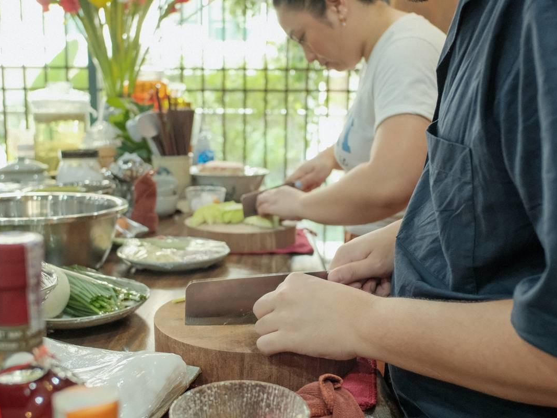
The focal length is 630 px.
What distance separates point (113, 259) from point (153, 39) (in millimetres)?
1960

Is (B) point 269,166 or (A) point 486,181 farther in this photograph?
(B) point 269,166

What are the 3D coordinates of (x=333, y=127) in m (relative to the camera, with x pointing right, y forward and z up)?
(0.45, 5.16, 0.67)

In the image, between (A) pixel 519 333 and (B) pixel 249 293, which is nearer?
(A) pixel 519 333

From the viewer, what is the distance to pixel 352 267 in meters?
1.11

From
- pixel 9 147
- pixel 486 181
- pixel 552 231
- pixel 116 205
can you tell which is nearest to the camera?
pixel 552 231

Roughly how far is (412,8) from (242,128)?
110 inches

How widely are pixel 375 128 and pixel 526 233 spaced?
51.9 inches

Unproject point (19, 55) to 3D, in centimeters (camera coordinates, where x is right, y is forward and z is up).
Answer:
(-200, 481, 119)

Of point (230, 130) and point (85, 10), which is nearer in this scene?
point (85, 10)

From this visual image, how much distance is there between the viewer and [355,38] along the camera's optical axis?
2.09 m

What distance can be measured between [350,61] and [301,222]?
2.46 ft

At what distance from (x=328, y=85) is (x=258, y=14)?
779 millimetres

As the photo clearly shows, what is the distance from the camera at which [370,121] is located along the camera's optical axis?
2.13 m

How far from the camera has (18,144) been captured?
3091mm

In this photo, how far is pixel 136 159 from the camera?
7.55 ft

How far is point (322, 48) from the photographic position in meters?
2.20

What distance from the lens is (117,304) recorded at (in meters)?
1.18

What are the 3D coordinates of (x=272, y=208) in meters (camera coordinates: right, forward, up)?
(-0.02, 2.05, 0.00)

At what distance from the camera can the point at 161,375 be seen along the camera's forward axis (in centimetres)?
79

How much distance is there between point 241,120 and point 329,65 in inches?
128

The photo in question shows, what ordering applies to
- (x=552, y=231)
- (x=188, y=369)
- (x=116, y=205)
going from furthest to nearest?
(x=116, y=205) > (x=188, y=369) > (x=552, y=231)

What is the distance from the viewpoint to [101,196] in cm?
161
